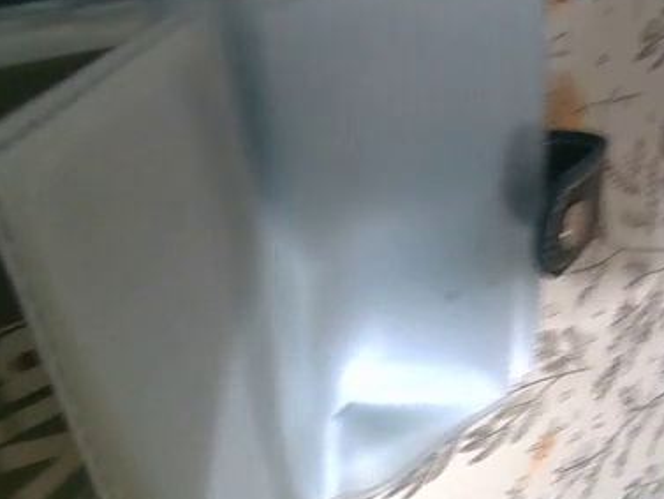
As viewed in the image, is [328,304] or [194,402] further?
[328,304]

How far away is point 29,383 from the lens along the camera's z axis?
0.089 m

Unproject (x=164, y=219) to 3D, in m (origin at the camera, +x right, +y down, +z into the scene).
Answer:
(-0.017, -0.003, 0.073)

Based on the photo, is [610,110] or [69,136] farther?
[610,110]

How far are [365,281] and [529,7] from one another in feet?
0.200

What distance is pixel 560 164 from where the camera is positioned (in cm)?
13.9

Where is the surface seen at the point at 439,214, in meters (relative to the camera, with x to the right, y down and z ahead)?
(0.020, -0.007, 0.127)

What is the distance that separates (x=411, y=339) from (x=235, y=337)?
5.2cm

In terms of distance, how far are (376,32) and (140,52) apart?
4.5 cm

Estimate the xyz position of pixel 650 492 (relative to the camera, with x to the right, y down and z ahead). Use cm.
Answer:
(14.2, 10.8, 28.5)

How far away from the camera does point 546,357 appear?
0.619ft

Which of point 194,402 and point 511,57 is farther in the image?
point 511,57

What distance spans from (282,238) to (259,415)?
0.026 m

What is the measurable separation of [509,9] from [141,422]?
0.324 feet

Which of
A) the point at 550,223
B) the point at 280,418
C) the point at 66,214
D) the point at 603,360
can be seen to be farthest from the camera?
the point at 603,360

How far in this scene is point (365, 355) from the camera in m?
0.126

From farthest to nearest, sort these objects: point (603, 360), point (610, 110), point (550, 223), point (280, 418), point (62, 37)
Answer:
point (603, 360)
point (610, 110)
point (550, 223)
point (280, 418)
point (62, 37)

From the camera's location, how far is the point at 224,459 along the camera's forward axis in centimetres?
8.3

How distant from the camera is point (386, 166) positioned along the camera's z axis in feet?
0.380

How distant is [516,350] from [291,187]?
0.081m

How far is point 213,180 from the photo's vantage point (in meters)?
0.085

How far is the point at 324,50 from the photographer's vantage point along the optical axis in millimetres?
102

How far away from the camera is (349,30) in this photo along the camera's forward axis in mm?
105
